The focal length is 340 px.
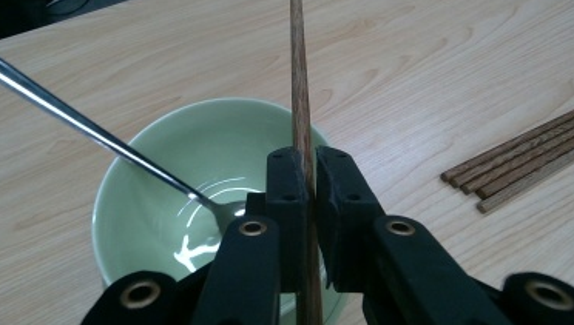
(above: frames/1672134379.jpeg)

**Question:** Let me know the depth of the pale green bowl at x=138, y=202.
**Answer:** 182 mm

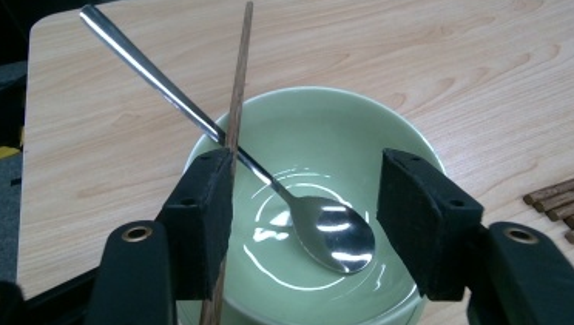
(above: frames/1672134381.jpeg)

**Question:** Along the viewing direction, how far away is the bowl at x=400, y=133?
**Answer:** 173 mm

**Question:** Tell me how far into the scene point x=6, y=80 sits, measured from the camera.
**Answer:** 1113 mm

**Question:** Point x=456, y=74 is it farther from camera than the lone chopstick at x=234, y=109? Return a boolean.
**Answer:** true

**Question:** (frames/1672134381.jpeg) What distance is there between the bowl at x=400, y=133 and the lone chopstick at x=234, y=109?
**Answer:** 85 mm

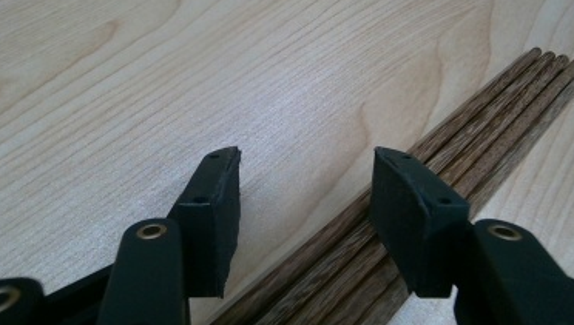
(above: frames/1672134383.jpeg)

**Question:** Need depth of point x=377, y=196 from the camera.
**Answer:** 91 mm

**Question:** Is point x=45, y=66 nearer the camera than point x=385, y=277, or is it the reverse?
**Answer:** point x=385, y=277

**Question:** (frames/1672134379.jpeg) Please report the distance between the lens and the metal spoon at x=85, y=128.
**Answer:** 161 mm

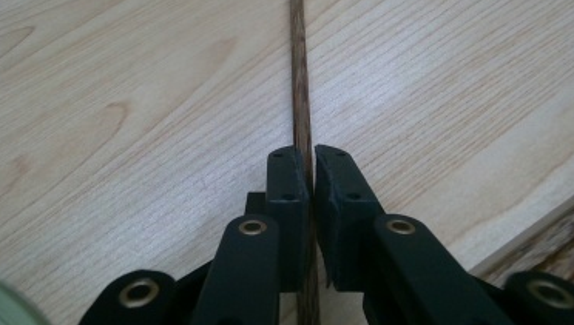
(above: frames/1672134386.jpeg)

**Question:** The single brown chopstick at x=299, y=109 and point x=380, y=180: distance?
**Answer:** 38 mm

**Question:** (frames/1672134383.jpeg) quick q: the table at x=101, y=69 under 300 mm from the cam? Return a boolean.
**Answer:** true

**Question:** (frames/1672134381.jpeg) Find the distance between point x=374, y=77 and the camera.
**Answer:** 290 mm

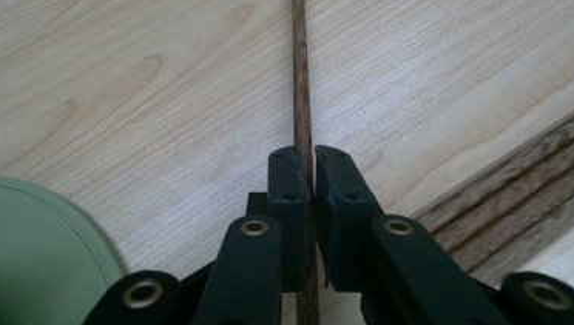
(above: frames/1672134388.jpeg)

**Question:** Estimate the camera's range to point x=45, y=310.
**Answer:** 106 mm

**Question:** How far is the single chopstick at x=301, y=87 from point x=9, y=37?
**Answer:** 149 mm

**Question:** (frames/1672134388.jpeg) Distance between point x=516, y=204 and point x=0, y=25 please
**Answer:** 240 mm

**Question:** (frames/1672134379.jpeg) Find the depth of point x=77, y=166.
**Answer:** 249 mm

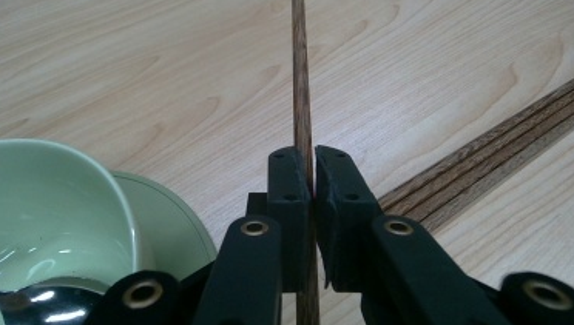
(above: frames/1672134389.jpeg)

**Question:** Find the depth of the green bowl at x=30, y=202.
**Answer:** 145 mm

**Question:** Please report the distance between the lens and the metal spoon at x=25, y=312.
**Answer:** 128 mm

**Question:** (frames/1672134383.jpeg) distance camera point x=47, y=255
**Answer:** 97 mm

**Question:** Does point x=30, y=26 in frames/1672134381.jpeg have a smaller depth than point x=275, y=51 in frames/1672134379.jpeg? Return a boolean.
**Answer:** false

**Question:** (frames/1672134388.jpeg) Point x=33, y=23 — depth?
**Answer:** 161 mm

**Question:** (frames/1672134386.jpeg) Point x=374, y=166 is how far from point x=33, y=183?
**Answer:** 122 mm

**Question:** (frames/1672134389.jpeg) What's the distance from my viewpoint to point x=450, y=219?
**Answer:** 182 mm

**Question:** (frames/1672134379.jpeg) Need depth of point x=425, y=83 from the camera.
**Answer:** 293 mm

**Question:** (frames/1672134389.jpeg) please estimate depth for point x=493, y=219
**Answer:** 182 mm

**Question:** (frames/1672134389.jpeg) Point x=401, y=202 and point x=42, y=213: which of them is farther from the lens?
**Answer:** point x=401, y=202

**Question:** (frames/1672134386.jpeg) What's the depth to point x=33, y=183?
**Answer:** 117 mm

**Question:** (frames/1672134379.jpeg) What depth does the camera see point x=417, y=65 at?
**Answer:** 306 mm

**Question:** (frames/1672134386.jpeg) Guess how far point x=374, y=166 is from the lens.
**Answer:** 116 mm

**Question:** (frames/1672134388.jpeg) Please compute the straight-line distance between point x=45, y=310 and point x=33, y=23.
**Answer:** 139 mm

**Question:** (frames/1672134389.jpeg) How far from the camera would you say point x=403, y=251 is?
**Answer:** 62 mm

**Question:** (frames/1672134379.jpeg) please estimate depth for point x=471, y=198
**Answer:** 234 mm

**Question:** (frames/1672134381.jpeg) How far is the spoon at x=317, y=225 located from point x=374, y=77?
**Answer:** 164 mm

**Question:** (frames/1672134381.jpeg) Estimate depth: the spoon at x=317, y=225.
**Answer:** 180 mm

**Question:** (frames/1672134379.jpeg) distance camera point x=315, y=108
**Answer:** 279 mm

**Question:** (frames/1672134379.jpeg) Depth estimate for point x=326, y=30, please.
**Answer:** 335 mm

